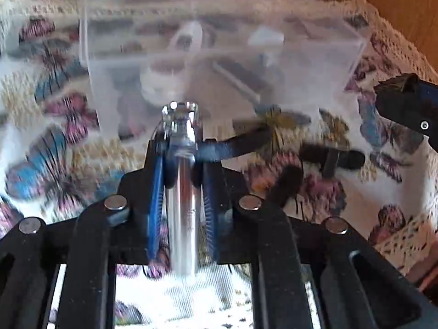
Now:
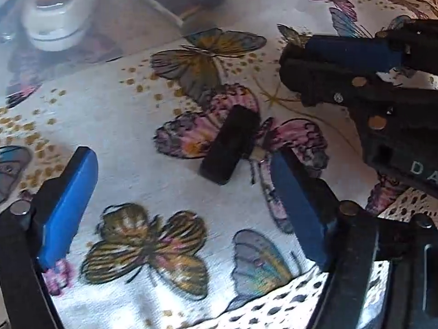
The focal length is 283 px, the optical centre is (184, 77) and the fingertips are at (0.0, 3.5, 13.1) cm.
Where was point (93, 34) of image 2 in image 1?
[189, 98]
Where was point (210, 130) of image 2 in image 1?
[271, 178]
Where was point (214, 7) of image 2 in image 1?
[275, 90]
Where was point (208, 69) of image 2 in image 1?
[271, 136]
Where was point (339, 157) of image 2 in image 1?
[353, 204]
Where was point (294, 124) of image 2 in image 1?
[325, 180]
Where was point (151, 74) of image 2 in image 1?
[232, 134]
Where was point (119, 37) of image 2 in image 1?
[207, 104]
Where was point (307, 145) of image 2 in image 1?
[333, 194]
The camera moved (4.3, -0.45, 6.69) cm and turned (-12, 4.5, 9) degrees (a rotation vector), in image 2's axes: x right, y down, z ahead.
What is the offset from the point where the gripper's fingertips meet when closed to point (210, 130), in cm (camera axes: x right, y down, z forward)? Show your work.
In image 1: (271, 178)
Lens distortion: too large to triangulate
Depth ≈ 14.3 cm
Right of the camera = (x - centre x) * depth / focal length = (210 - 184) * 14.3 / 283 = 1.3 cm
Down from the camera = (y - centre y) * depth / focal length = (130 - 77) * 14.3 / 283 = 2.7 cm
From the fingertips = (right, down, depth) - fingertips = (1.3, 2.7, 14.3) - (0.0, 3.5, 13.1) = (1.3, -0.8, 1.2) cm
Between the fingers? maybe
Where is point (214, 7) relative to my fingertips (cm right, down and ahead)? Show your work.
In image 1: (275, 90)
Lens distortion: too large to triangulate
Depth ≈ 18.0 cm
Right of the camera ≈ 2.0 cm
Down from the camera ≈ -4.6 cm
From the fingertips = (right, down, depth) - fingertips = (2.0, -4.6, 18.0) - (0.0, 3.5, 13.1) = (2.0, -8.1, 4.9) cm
Between the fingers? no
